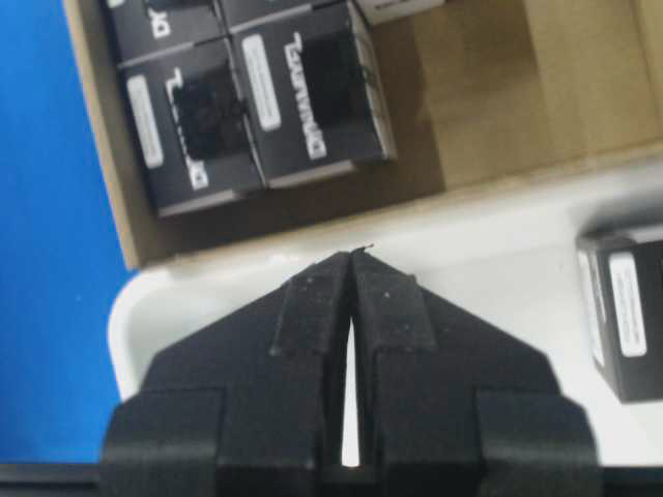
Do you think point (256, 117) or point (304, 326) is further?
point (256, 117)

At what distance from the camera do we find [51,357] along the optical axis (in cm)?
35.8

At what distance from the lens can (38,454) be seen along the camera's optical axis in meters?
0.36

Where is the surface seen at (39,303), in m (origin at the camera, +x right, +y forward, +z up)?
(-0.152, 0.357, -0.024)

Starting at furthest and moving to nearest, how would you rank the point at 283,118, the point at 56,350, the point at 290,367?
the point at 56,350 → the point at 283,118 → the point at 290,367

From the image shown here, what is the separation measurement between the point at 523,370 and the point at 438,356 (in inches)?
0.45

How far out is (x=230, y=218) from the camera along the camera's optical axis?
32.2cm

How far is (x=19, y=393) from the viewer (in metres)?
0.36

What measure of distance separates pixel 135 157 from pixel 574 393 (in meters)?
0.21

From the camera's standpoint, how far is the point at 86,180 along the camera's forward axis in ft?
1.13

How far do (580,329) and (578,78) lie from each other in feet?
0.36

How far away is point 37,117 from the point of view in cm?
34.8

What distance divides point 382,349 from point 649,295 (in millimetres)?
171

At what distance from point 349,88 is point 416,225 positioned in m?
0.06

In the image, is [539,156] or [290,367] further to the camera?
[539,156]

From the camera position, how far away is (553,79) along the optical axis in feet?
0.95

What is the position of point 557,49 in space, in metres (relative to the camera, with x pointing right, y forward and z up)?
(0.099, 0.288, 0.089)

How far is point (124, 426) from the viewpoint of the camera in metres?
0.08

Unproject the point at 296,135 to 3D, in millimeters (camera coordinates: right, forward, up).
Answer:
(-12, 262, 48)

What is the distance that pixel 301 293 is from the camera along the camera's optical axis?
0.396 ft

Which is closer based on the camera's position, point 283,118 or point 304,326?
point 304,326

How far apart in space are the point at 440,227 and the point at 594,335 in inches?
3.02

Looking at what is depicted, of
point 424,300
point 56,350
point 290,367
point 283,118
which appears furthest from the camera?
point 56,350
